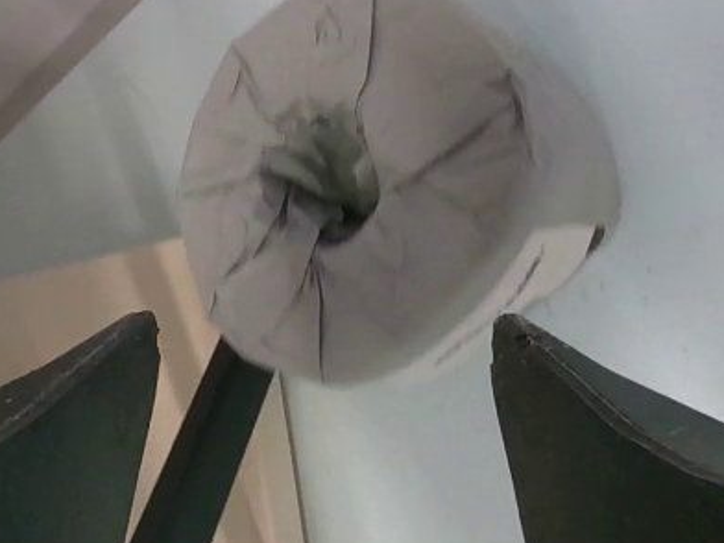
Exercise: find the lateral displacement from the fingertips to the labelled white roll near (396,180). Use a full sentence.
The side-to-side move that centers the gripper on the labelled white roll near (396,180) is 1.8 cm to the right.
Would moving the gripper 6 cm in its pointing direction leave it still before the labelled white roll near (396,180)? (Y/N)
N.
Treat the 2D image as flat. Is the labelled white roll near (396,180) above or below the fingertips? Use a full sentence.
In the 2D image, the labelled white roll near (396,180) is above the fingertips.
